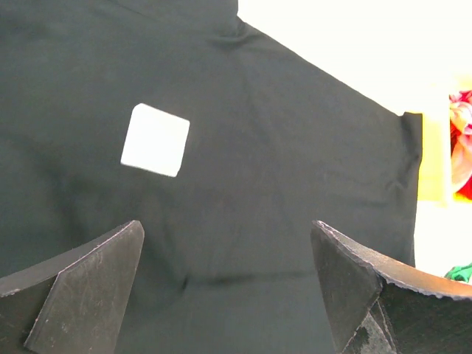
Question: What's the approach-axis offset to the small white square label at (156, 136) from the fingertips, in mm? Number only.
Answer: 119

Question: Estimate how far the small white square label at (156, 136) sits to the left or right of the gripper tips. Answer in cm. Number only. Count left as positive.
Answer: +6.6

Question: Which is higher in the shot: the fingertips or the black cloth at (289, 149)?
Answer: The black cloth at (289, 149)

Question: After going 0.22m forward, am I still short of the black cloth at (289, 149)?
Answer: No

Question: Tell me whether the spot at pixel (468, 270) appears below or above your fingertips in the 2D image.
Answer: Below

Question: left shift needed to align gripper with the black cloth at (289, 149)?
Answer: No

